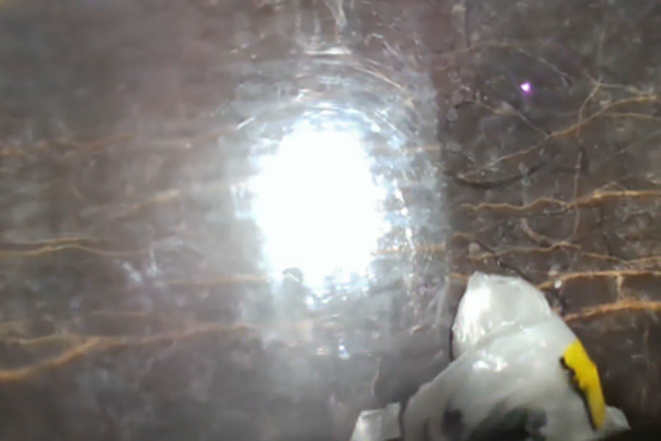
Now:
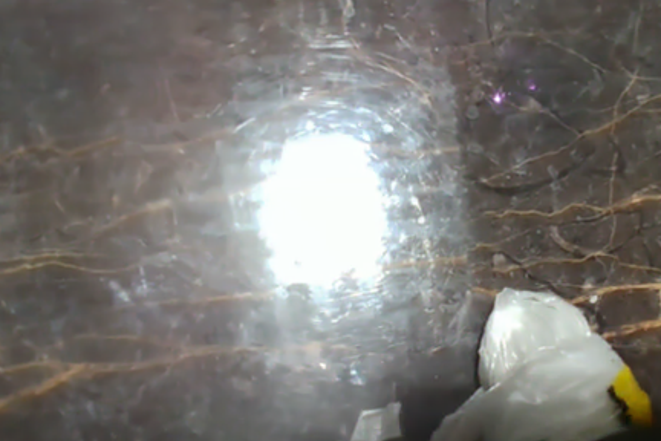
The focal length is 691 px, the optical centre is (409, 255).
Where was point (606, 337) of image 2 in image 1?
[568, 318]
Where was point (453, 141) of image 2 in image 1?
[434, 140]
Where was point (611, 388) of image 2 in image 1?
[561, 358]
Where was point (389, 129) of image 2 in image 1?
[376, 128]
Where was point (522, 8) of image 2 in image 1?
[498, 20]
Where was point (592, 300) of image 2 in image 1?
[557, 285]
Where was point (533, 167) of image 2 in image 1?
[505, 165]
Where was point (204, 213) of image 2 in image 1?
[208, 203]
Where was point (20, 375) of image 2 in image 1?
[41, 347]
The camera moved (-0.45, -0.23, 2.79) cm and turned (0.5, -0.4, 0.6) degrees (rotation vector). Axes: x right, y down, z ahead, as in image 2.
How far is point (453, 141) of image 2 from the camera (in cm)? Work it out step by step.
Match in image 1: (434, 140)
Lens distortion: small
Without the rotation = (434, 140) rotated by (-0.5, 0.4, -0.6) degrees = (438, 146)
Disparity in x = 438 - 453 = -15 px
Pixels from centre = 438 - 409 = 29 px
Depth = (focal length * move right - pixels from centre * move ahead) / disparity = (691 * (-0.45) - 29 * 2.79) / (-15) = (-310.95 - 80.91) / (-15) = -391.86 / (-15) = 26.1 cm
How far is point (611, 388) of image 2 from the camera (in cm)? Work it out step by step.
Match in image 1: (561, 358)
Lens distortion: small
Without the rotation = (561, 358) rotated by (-0.5, 0.4, -0.6) degrees = (567, 363)
Disparity in x = 567 - 611 = -44 px
Pixels from centre = 567 - 409 = 158 px
Depth = (focal length * move right - pixels from centre * move ahead) / disparity = (691 * (-0.45) - 158 * 2.79) / (-44) = (-310.95 - 440.82) / (-44) = -751.77 / (-44) = 17.1 cm
